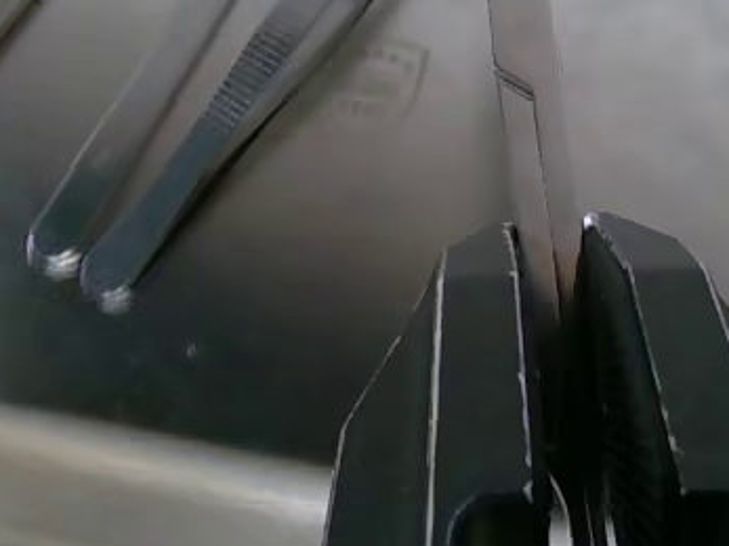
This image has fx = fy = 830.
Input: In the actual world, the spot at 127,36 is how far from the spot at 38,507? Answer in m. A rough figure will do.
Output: 0.09 metres
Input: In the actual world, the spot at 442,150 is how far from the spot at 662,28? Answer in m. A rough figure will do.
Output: 0.05 metres
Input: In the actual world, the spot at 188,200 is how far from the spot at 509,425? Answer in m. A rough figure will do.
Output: 0.10 metres
